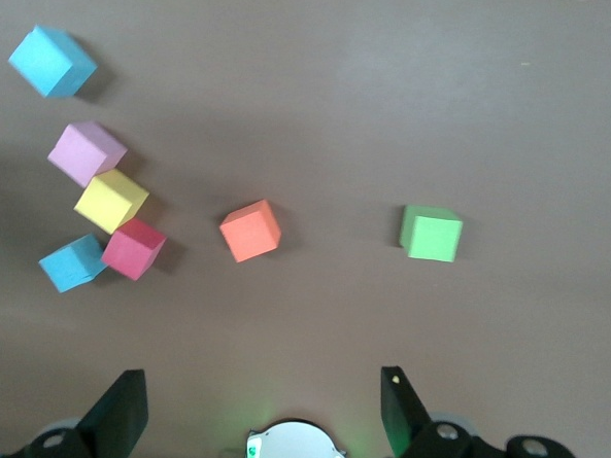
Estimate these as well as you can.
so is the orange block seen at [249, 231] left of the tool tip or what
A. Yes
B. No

A.

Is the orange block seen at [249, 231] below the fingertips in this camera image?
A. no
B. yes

A.

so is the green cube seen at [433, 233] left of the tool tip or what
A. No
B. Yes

A.

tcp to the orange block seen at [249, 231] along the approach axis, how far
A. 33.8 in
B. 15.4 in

B.

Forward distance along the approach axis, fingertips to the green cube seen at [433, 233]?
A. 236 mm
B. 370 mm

B.

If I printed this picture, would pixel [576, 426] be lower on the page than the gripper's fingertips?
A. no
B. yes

B.

